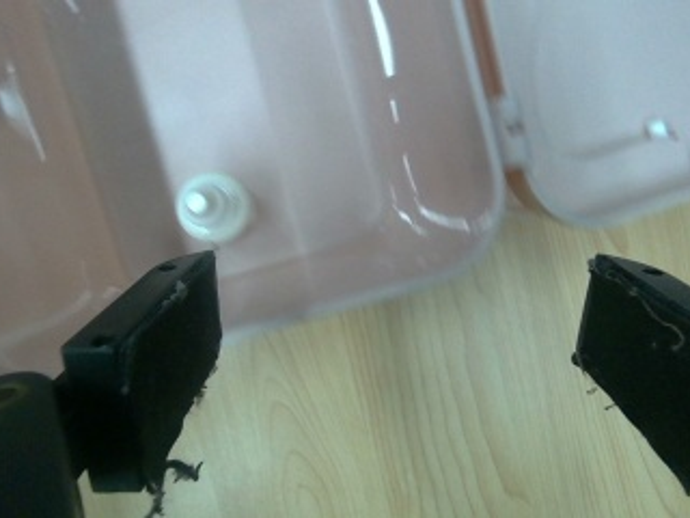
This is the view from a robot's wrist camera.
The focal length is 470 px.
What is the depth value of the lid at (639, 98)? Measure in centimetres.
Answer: It's 27.7 centimetres away.
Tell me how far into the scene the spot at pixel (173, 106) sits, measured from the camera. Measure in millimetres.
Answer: I'd estimate 243 millimetres.
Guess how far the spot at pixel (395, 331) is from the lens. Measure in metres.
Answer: I'd say 0.265 metres.
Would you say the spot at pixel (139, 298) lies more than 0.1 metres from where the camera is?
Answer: No.
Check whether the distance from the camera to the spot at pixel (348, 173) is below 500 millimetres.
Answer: Yes.
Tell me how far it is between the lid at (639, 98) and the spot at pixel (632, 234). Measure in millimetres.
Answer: Roughly 82 millimetres.
